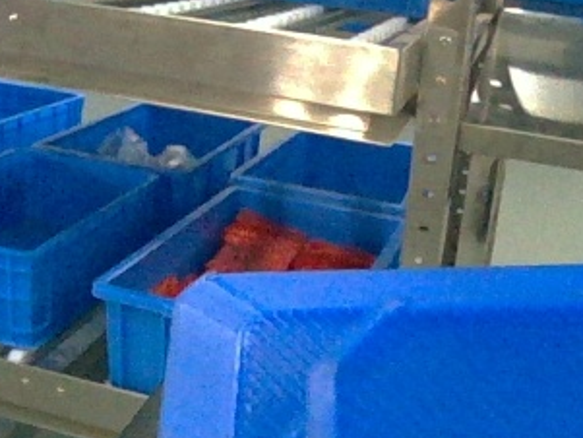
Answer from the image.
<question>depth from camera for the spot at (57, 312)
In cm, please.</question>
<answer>125.5cm.</answer>
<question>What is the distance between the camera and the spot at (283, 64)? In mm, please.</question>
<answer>810mm.</answer>
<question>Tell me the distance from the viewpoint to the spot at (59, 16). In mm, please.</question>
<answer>874mm.</answer>
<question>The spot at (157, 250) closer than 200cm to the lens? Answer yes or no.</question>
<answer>Yes.</answer>
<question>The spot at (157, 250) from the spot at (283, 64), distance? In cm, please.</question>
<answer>48.8cm.</answer>
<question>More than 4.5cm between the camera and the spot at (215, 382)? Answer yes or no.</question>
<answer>Yes.</answer>
